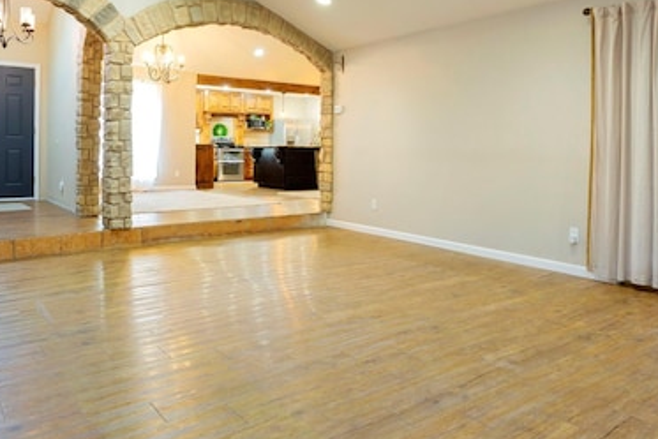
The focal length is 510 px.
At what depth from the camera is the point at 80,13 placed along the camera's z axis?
5.05 m

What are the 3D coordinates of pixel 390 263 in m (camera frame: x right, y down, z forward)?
(0.59, 0.40, 5.06)

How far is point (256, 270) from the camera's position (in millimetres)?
4669

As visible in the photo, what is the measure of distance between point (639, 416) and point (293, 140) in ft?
42.1

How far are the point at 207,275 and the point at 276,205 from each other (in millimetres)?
3684

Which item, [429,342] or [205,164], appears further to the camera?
[205,164]

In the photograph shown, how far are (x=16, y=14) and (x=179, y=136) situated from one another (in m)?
3.73

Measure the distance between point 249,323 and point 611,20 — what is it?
3783 mm

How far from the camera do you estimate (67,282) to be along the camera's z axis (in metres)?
4.11

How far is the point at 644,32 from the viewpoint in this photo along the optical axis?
401 cm

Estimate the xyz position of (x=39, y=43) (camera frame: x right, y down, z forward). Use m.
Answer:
(-4.92, -3.00, 8.13)

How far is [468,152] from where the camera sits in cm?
548

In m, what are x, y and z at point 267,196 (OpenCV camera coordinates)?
(-1.18, -0.47, 9.54)

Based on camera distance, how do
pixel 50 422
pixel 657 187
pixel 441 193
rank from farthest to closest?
pixel 441 193 → pixel 657 187 → pixel 50 422

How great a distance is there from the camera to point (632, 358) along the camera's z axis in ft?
9.58

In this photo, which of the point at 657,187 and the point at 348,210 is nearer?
the point at 657,187

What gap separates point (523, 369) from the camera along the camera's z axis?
274 cm

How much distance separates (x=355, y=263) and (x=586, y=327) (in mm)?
2158

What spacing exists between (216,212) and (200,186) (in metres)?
4.21

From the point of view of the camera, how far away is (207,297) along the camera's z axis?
3.83m

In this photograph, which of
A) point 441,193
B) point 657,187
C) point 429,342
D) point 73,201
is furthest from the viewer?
point 73,201

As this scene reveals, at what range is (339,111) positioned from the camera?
23.4 ft

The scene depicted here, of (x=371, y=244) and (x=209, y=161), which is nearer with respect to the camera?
(x=371, y=244)
